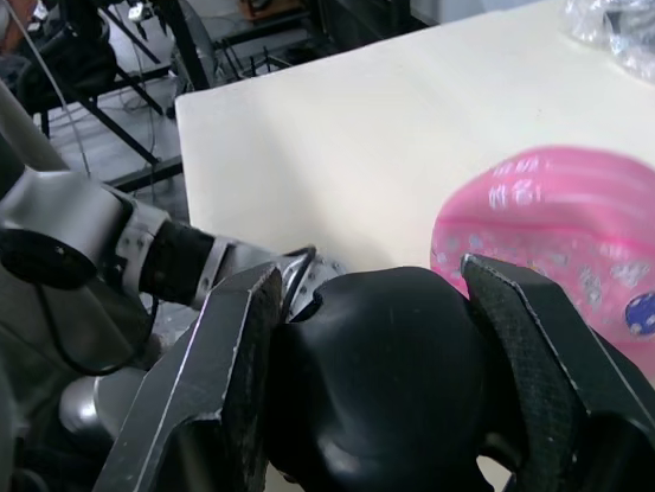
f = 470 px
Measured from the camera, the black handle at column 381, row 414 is 7 cm away.
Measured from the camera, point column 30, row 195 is 31 cm away.
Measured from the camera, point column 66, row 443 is 45 cm away.
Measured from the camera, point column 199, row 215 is 58 cm away.
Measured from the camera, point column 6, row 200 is 30 cm away.
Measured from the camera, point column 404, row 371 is 7 cm away.
